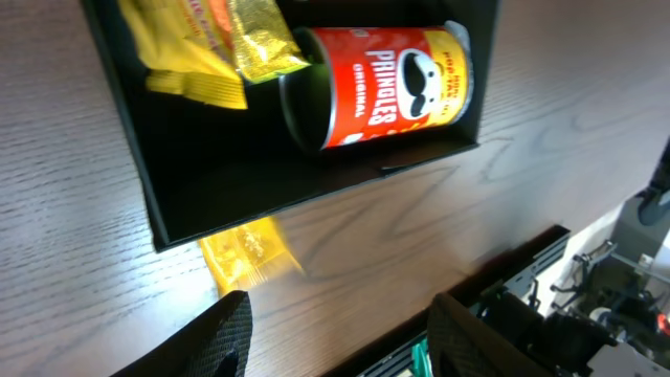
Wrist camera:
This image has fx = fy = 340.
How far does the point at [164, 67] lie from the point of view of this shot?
16.2 centimetres.

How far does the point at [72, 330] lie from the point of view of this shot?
21.7 centimetres.

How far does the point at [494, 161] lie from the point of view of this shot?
38.8 centimetres.

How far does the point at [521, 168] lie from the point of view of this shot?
42.5 centimetres.

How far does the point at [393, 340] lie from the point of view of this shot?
43.2 centimetres.

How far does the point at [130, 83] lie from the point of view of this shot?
17.8 centimetres.

